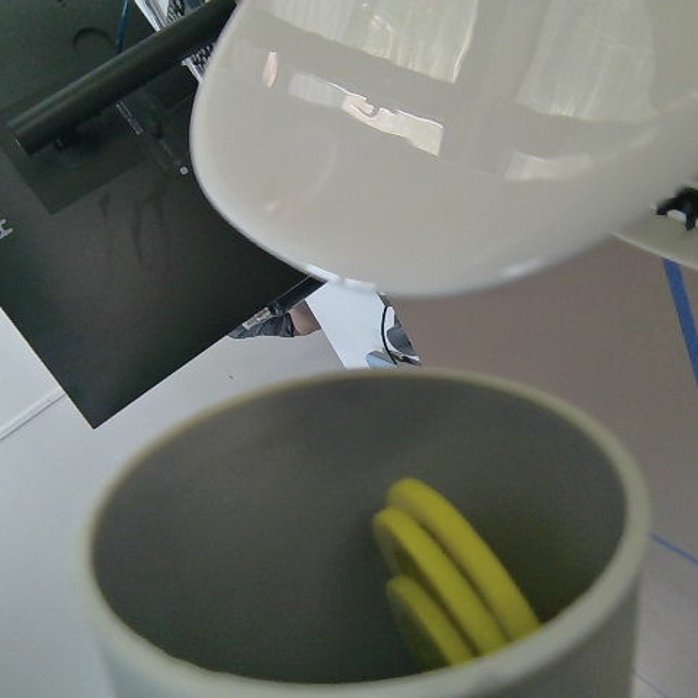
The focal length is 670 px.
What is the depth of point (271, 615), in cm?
14.0
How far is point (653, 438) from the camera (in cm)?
51.0
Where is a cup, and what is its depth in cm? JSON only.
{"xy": [234, 575], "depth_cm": 13.5}
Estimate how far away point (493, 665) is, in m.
0.08
